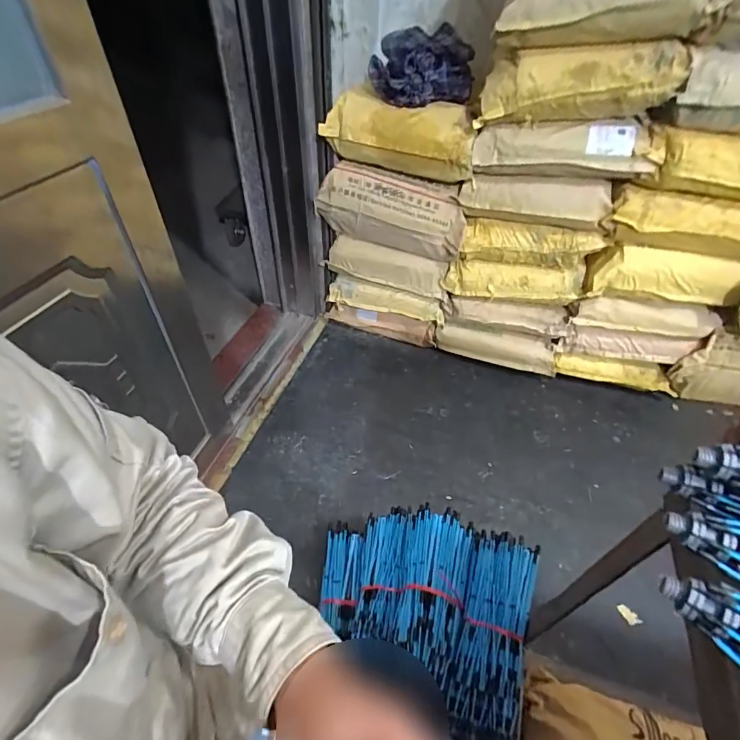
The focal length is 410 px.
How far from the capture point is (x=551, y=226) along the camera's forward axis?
3.784 feet

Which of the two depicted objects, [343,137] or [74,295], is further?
[343,137]

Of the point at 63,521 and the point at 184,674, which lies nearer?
the point at 63,521

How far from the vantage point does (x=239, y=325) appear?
1.60 m

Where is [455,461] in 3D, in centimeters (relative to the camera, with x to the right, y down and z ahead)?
(25.4, 27.1, 121.3)

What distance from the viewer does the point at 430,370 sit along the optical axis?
4.688 ft

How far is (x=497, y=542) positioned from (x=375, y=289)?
91.3 cm

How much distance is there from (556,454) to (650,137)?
0.84 m

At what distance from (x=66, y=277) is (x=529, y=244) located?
44.12 inches

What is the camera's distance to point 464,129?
107.3cm

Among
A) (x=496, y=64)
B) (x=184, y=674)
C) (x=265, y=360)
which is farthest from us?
(x=265, y=360)

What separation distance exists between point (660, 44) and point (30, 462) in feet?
4.06

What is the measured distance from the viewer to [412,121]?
3.661 ft

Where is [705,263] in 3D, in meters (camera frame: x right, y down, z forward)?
(0.874, -0.277, 1.069)

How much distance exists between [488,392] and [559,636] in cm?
69.6

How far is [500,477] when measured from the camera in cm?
118.2

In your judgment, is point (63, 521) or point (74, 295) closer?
point (63, 521)

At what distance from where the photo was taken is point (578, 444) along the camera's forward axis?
1.26m

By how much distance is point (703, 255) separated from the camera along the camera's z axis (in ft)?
3.49

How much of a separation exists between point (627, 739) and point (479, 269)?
3.629 ft

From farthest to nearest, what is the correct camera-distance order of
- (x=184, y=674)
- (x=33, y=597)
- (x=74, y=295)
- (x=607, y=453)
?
(x=607, y=453) > (x=74, y=295) > (x=184, y=674) > (x=33, y=597)

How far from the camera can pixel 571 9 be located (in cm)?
83.4

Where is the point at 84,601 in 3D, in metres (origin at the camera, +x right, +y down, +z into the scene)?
(-0.132, 0.107, 0.190)
